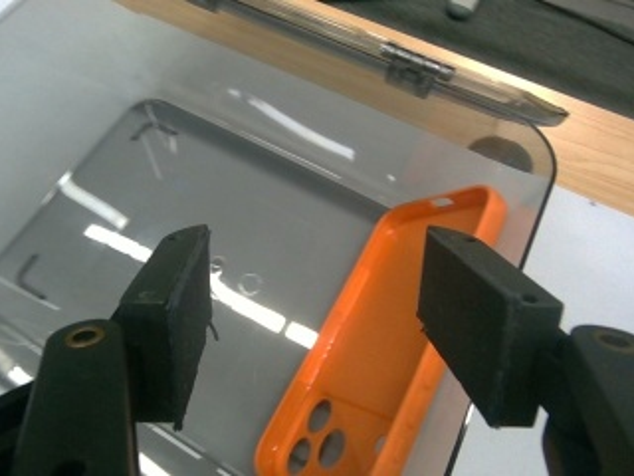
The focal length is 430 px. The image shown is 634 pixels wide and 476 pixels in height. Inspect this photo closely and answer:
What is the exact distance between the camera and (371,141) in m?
0.279

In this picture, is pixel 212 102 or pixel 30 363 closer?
pixel 30 363

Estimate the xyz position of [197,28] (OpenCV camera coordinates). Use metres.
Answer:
(-0.088, -0.153, 0.306)

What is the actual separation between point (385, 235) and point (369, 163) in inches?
1.99

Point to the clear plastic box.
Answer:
(6, 179)

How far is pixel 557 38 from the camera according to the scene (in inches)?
49.02

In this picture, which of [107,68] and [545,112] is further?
[107,68]

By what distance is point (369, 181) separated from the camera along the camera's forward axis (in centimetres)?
26.6

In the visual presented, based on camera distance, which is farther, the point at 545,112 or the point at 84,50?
the point at 84,50

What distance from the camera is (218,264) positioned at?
0.235 metres

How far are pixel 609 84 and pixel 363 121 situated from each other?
120.4 cm

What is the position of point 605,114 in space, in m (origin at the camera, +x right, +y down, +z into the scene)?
(0.208, -0.090, 0.332)

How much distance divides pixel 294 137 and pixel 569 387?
0.754 feet

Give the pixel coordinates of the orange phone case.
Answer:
(383, 338)

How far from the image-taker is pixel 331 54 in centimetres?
19.2

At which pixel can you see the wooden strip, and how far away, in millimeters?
(631,169), 312 millimeters

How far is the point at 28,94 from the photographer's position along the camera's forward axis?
0.676ft

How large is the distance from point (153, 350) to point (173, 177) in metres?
0.203

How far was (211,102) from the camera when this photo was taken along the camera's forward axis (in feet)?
0.918

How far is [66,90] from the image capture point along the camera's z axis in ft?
0.808
